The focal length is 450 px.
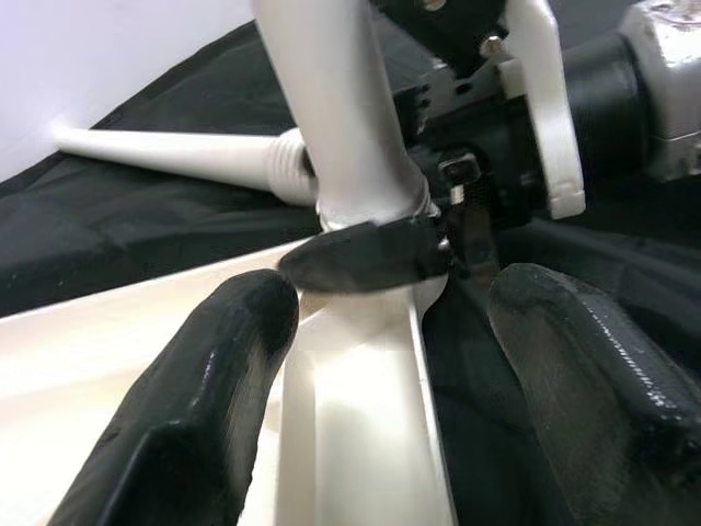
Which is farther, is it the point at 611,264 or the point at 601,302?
the point at 611,264

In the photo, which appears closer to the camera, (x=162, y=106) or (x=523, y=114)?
(x=523, y=114)

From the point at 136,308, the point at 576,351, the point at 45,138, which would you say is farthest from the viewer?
the point at 45,138

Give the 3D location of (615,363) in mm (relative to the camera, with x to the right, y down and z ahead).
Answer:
(36, 15, 60)

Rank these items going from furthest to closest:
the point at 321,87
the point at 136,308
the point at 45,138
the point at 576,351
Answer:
the point at 45,138 > the point at 136,308 > the point at 321,87 > the point at 576,351

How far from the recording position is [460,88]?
14.1cm

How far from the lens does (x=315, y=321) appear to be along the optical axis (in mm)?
170

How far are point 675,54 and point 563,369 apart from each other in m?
0.10

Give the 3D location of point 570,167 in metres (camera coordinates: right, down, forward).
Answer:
(0.063, -0.027, 0.127)

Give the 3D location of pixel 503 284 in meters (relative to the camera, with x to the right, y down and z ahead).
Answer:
(0.032, 0.005, 0.092)

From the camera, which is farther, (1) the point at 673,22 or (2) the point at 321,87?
(2) the point at 321,87

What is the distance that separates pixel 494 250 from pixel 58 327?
0.21 meters

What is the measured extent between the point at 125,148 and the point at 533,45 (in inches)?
11.97

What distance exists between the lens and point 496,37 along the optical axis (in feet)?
0.38

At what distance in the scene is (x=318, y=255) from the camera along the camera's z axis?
0.16 m

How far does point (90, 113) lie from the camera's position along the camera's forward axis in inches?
17.71

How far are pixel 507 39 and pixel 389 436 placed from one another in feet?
0.42

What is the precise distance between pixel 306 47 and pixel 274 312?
10.0 cm

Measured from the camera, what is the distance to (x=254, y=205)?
0.859 feet

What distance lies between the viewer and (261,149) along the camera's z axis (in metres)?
0.25

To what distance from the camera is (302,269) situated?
6.49 inches

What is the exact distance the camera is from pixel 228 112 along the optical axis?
39.1 cm
